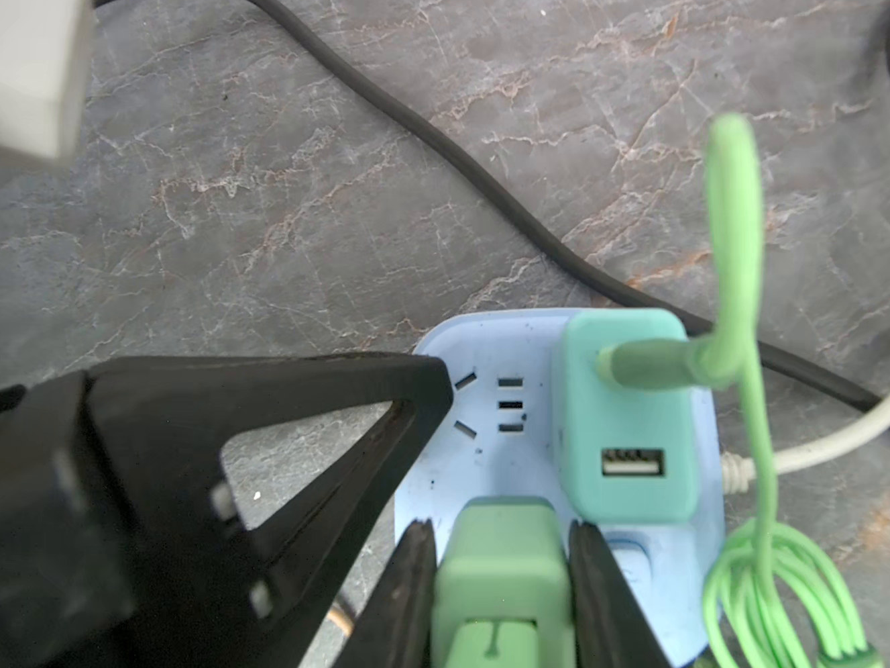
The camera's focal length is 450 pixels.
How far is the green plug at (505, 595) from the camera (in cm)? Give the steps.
True size ~ 2.3 cm
Opposite edges: (434, 595), (571, 595)
Size in pixels = 571 - 434 = 137 px
Distance = focal length * true size / size in pixels = 450 * 2.3 / 137 = 7.6 cm
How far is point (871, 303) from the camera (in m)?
0.162
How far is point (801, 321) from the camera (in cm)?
16.4
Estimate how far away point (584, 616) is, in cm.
7.2
